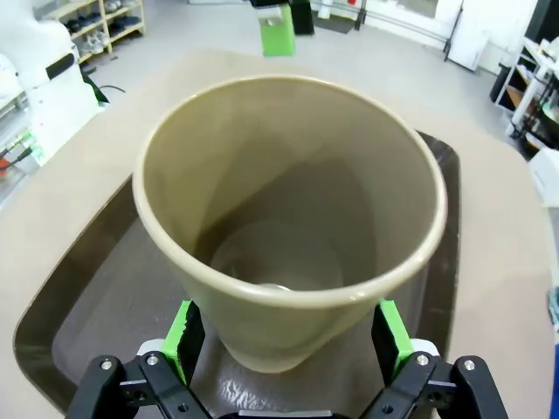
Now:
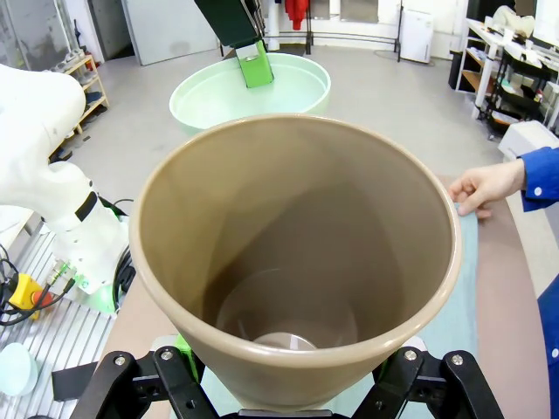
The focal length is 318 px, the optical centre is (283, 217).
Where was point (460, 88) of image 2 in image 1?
[500, 103]
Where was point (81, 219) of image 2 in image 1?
[50, 77]
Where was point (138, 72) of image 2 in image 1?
[184, 8]
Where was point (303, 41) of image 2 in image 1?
[354, 17]
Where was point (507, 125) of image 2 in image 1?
[537, 149]
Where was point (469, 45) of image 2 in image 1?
[519, 63]
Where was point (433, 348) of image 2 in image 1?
hidden
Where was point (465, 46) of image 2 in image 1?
[516, 62]
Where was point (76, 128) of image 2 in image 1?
[106, 47]
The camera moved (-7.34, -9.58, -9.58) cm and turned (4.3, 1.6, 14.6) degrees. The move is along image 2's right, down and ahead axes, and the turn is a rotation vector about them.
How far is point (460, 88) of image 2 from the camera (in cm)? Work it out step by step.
Same point in image 1: (500, 103)
Lens distortion: too large to triangulate
Estimated depth ≈ 255.3 cm
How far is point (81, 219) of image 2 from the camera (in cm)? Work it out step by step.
Same point in image 1: (50, 77)
Lens distortion: too large to triangulate
Estimated depth ≈ 46.8 cm
